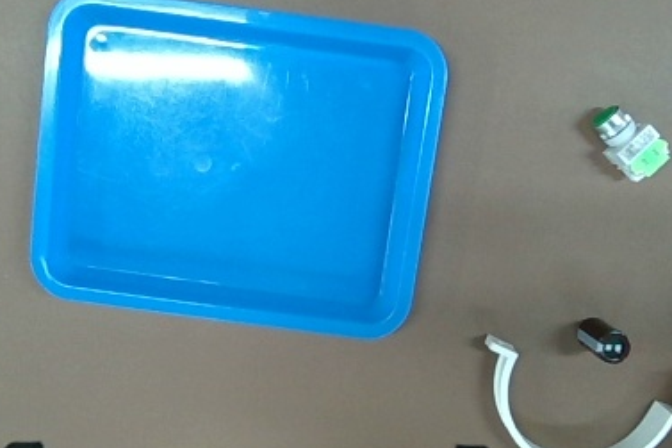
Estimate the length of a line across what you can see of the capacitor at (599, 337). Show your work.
Real size ≈ 4.5 cm
Edges: (580, 326), (628, 354)
Apparent size = √((628 − 580)² + (354 − 326)²) = 56 px
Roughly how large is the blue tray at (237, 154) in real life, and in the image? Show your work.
Real size ≈ 33.3 cm
Edges: (39, 139), (428, 189)
Apparent size = √((428 − 39)² + (189 − 139)²) = 392 px
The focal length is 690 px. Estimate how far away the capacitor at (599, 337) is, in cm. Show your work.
Depth = focal length × real size ÷ apparent size = 690 × 4.5 ÷ 56 = 55.4 cm
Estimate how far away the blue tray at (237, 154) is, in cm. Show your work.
Depth = focal length × real size ÷ apparent size = 690 × 33.3 ÷ 392 = 58.6 cm
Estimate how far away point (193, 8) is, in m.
0.568
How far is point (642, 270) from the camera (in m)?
0.621
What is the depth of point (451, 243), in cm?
61.9
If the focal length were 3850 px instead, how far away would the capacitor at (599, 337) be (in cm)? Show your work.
Depth = focal length × real size ÷ apparent size = 3850 × 4.5 ÷ 56 = 309.4 cm
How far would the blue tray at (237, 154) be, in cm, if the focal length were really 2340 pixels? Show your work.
Depth = focal length × real size ÷ apparent size = 2340 × 33.3 ÷ 392 = 198.8 cm
